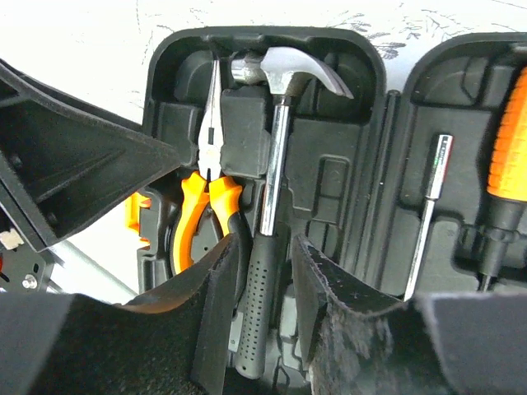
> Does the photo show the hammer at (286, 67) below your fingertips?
no
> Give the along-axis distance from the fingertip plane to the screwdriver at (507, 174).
1.0 inches
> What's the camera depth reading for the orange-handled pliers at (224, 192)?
8.1 inches
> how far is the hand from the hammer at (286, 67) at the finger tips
3.6 inches
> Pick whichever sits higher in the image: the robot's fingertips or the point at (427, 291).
the robot's fingertips
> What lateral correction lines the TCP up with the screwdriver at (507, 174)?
right by 4.5 inches
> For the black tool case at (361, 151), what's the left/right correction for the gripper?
right by 2.0 inches
